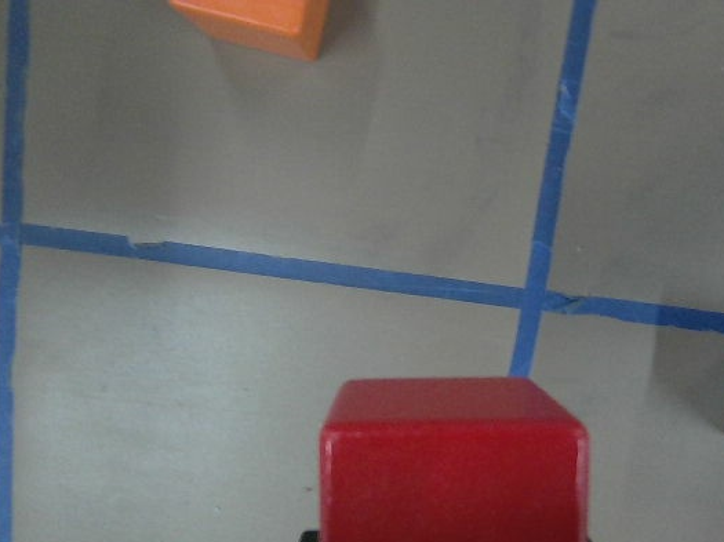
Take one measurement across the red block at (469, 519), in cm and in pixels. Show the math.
Actual size ≈ 4.8 cm
Opposite edges: (322, 519), (585, 519)
Apparent size = 585 − 322 = 263 px
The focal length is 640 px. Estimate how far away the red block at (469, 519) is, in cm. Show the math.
Distance from the camera = focal length × actual size / apparent size = 640 × 4.8 / 263 = 11.7 cm
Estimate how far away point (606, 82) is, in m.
0.28
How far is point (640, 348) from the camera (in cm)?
30.6
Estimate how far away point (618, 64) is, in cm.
28.1
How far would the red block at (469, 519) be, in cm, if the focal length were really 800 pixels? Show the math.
Distance from the camera = focal length × actual size / apparent size = 800 × 4.8 / 263 = 14.6 cm
